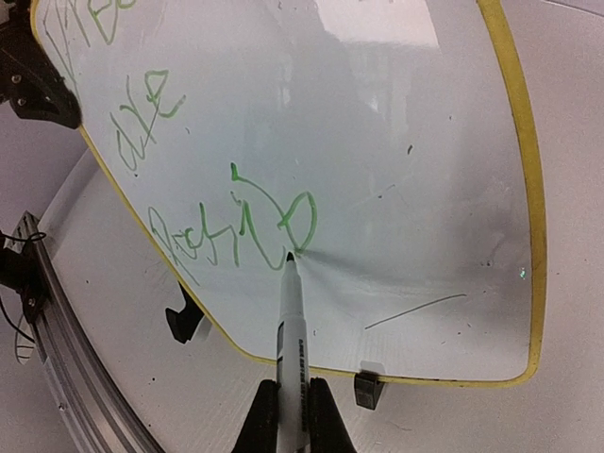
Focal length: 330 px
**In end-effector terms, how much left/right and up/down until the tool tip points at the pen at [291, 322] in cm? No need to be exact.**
0cm to the left, then 1cm up

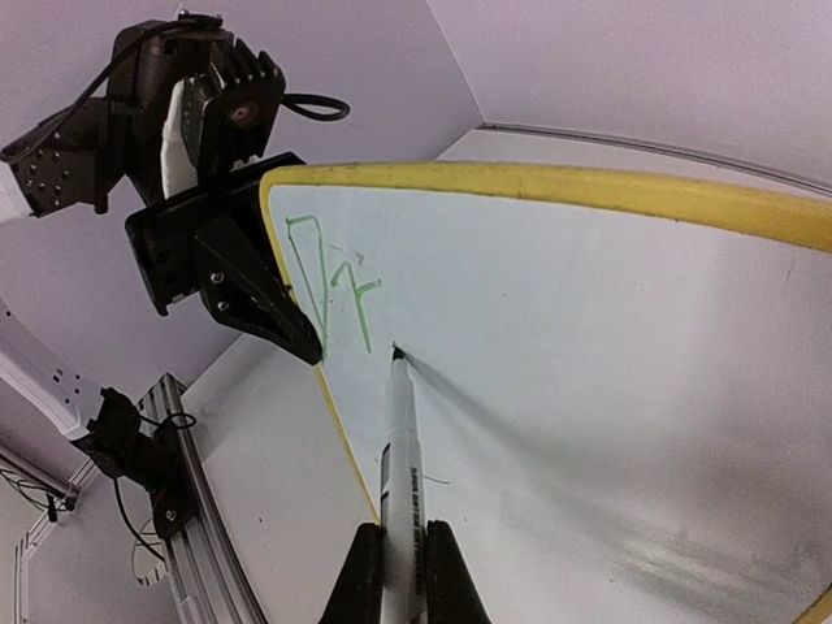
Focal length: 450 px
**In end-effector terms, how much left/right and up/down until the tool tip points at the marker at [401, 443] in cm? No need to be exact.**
0cm to the left, then 1cm up

